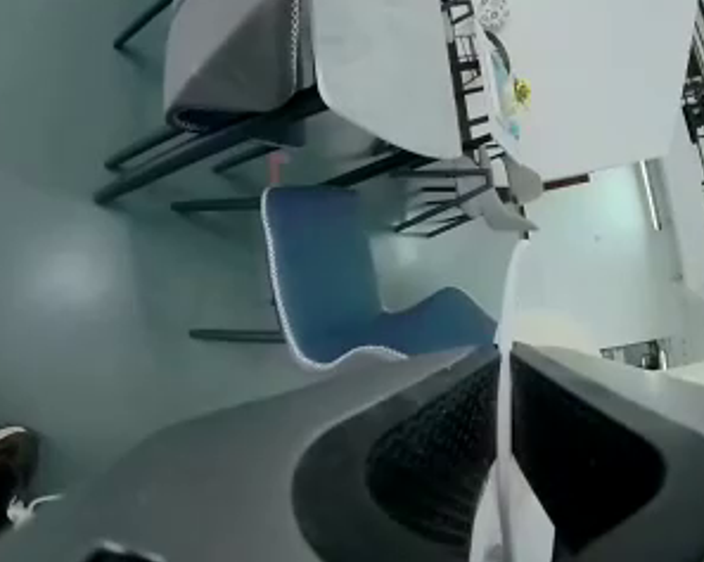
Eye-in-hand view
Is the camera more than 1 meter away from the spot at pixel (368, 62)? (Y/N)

N

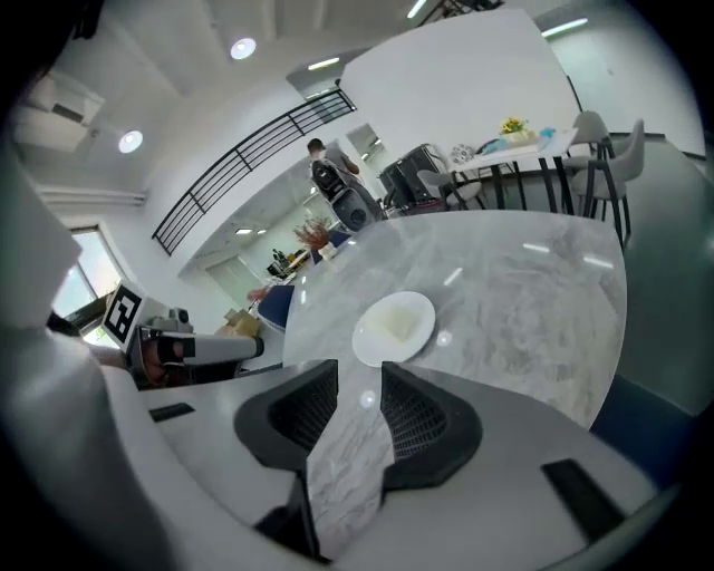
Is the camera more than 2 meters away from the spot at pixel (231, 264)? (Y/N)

Y

